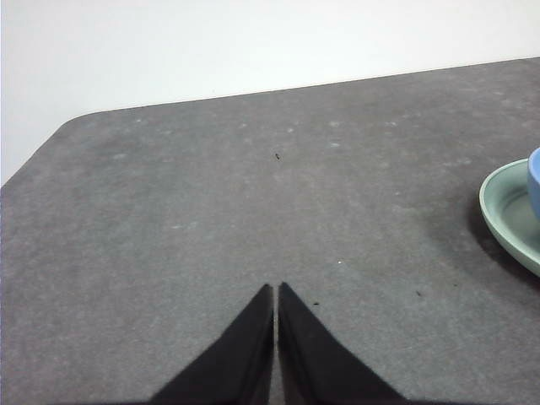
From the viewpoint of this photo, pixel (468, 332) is 242 mm away.
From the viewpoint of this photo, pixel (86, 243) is 357 mm away.
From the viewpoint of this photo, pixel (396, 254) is 307 mm away.
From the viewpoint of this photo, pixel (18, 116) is 668 mm away.
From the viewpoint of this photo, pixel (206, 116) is 623 mm away.
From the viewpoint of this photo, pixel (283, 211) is 373 mm away.
